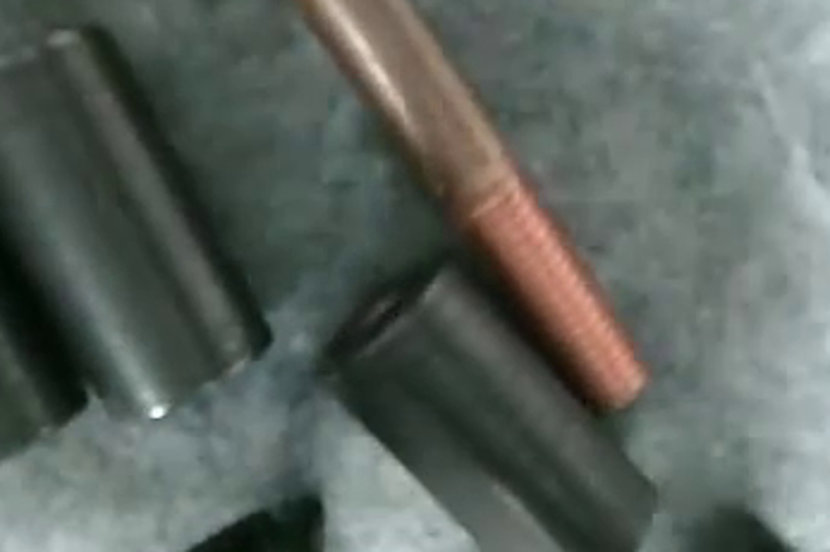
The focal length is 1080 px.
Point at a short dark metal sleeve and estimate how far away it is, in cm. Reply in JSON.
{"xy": [431, 369], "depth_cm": 10.1}
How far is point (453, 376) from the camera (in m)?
0.10
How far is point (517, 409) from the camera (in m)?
0.10
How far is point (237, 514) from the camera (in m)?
0.11
